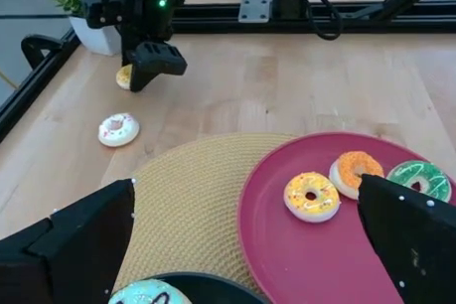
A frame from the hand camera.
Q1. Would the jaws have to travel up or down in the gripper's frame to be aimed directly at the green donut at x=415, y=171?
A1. down

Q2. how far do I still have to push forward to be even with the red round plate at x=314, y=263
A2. 11.2 cm

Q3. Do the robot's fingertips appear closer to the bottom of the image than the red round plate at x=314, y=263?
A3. no

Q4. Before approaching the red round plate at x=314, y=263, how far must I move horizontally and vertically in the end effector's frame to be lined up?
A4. 7.1 cm right / 13.8 cm down

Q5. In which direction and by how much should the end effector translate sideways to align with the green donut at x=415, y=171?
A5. 17.0 cm right

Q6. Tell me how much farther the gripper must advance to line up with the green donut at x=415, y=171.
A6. 16.0 cm

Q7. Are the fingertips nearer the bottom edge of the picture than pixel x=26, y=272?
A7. no

